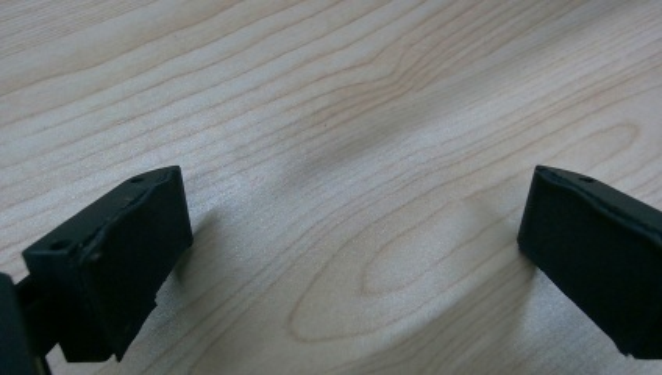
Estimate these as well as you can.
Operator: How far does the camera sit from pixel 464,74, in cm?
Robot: About 12.7 centimeters
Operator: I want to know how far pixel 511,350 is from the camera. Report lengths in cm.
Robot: About 9.1 centimeters
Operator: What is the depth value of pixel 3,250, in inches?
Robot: About 3.9 inches
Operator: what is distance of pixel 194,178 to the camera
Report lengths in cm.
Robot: About 10.8 centimeters
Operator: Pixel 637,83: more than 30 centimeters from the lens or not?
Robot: No
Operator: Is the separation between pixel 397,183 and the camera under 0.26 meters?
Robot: Yes
